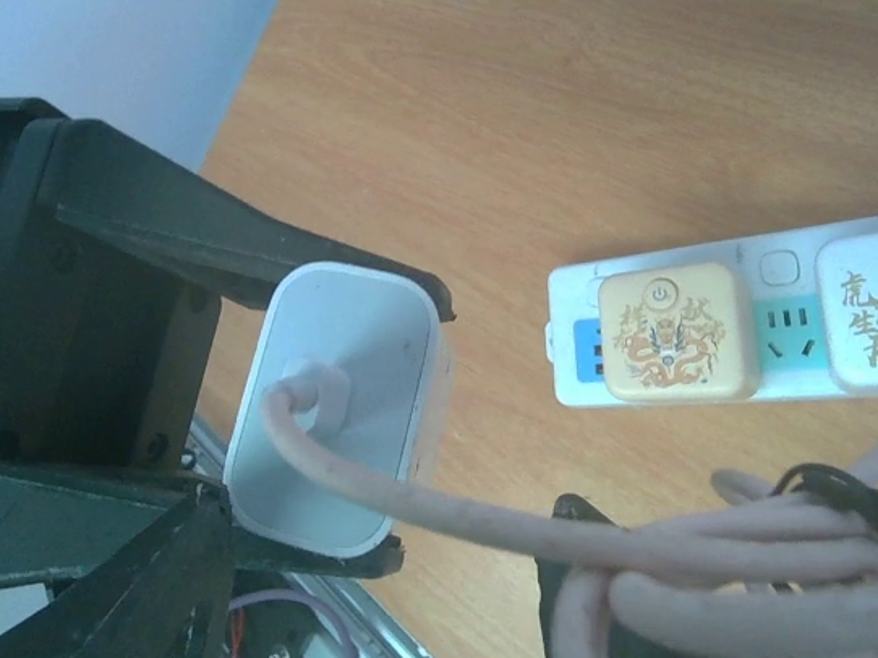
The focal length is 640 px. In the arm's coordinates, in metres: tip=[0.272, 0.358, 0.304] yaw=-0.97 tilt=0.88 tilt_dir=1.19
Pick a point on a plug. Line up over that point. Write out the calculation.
Plug: pixel (352, 329)
Going straight down, the gripper lands at: (386, 525)
Offset right in the image ≈ -0.002 m
Offset up in the image ≈ 0.029 m
Image right, in the arm's axes = (cos(yaw), sin(yaw)) = (cos(-0.97), sin(-0.97)) = (0.565, -0.825)
Image up, in the arm's axes = (-sin(yaw), cos(yaw)) = (0.825, 0.565)
Move = offset right * image right + offset up * image up = -0.002 * (0.565, -0.825) + 0.029 * (0.825, 0.565) = (0.023, 0.018) m
Target = tip + move = (0.272, 0.358) + (0.023, 0.018) = (0.295, 0.376) m
Distance to move = sqrt(0.023^2 + 0.018^2) = 0.029 m
Lined up to begin with (within 0.02 m)? 0.029 >= 0.02, so no
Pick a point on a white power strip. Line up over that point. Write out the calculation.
White power strip: pixel (805, 328)
Going straight down, the gripper lands at: (386, 525)
Offset right in the image ≈ 0.054 m
Offset up in the image ≈ 0.068 m
Image right, in the arm's axes = (cos(yaw), sin(yaw)) = (cos(-0.97), sin(-0.97)) = (0.565, -0.825)
Image up, in the arm's axes = (-sin(yaw), cos(yaw)) = (0.825, 0.565)
Move = offset right * image right + offset up * image up = 0.054 * (0.565, -0.825) + 0.068 * (0.825, 0.565) = (0.087, -0.006) m
Target = tip + move = (0.272, 0.358) + (0.087, -0.006) = (0.359, 0.352) m
Distance to move = sqrt(0.087^2 + (-0.006)^2) = 0.087 m
Lined up to begin with (within 0.02 m)? 0.087 >= 0.02, so no
